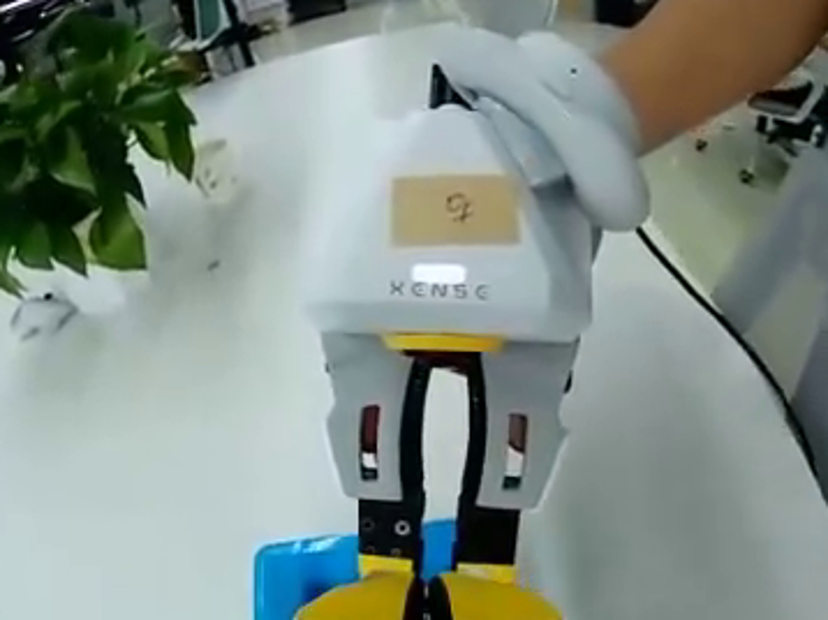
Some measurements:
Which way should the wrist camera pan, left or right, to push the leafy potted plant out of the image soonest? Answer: Right
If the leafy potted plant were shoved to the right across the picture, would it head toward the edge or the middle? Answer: The middle
